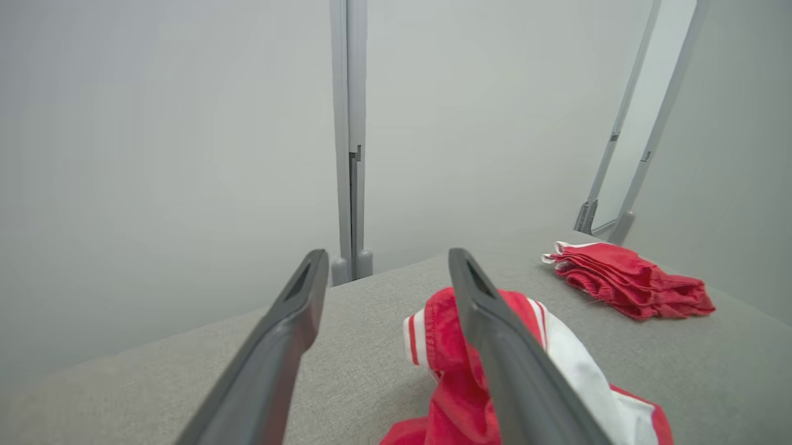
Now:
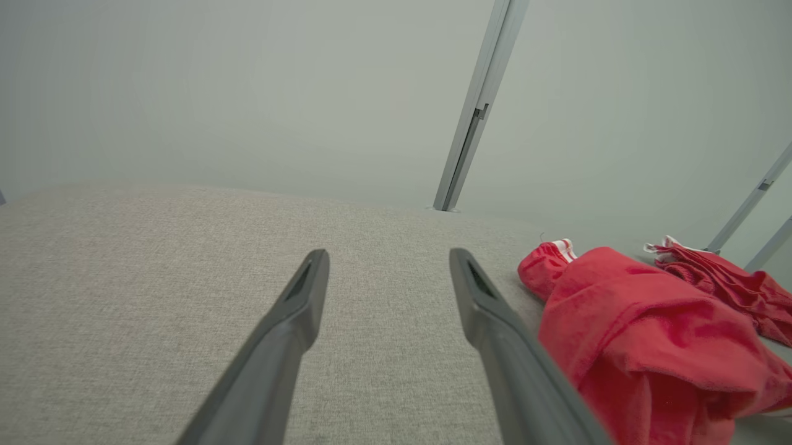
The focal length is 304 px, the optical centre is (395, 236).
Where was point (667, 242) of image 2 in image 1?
[560, 248]
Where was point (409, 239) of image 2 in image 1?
[315, 368]
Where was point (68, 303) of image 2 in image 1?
out of view
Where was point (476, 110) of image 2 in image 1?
[351, 153]
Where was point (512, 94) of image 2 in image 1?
[380, 129]
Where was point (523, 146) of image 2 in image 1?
[408, 172]
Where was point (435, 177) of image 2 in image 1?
[332, 229]
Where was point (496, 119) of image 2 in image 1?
[372, 156]
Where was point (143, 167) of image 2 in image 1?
out of view
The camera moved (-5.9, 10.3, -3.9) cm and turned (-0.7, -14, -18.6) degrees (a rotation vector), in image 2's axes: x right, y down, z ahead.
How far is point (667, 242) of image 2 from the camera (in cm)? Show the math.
In image 1: (560, 248)
Lens distortion: too large to triangulate
Estimated depth ≈ 43.2 cm
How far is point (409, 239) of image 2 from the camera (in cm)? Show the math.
In image 1: (315, 368)
Lens distortion: small
Without the rotation = (315, 368) rotated by (0.7, 14, 18.6) degrees = (355, 338)
Parallax in y = 338 − 239 = 99 px
Pixels from centre = 338 − 236 = 102 px
Depth = (focal length × move down − pixels from centre × move ahead) / parallax = (304 × 10.3 − 102 × (-3.9)) / 99 = (3131.2 − (-397.8)) / 99 = 3529 / 99 = 35.6 cm
